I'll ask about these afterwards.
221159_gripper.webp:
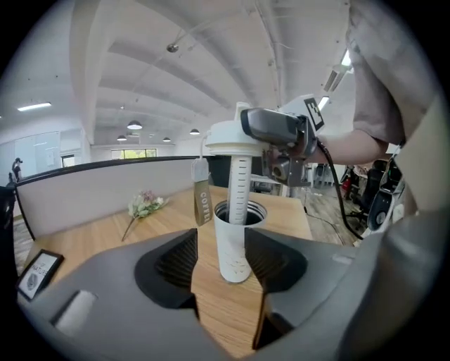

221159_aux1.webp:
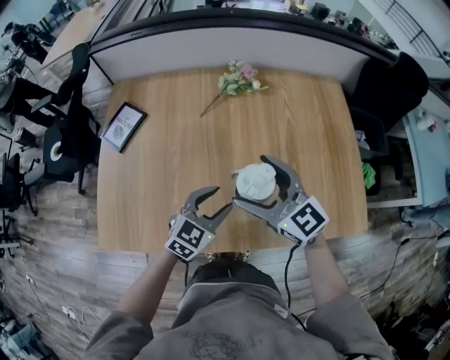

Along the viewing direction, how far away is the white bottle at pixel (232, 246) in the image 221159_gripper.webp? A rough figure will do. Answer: 14 cm.
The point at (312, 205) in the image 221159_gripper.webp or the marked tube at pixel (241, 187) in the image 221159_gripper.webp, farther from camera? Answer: I think the point at (312, 205) in the image 221159_gripper.webp.
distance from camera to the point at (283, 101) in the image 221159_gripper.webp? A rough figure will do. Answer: 361 cm or so.
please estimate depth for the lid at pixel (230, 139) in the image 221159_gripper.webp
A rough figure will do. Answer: 11 cm from the camera.
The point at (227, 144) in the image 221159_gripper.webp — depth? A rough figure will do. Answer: Depth: 12 cm.
